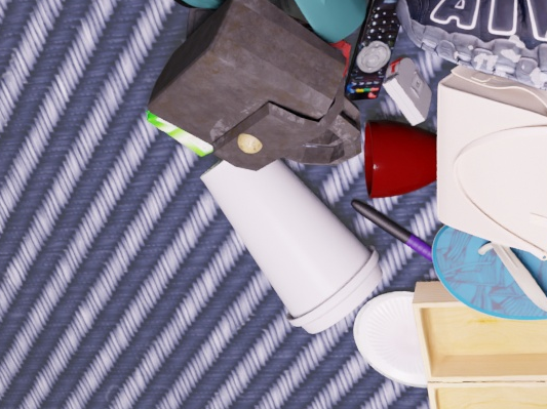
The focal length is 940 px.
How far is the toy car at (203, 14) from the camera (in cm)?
102.5
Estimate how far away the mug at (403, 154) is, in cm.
105.2
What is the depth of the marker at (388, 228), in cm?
112.8
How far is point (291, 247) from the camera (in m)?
1.035
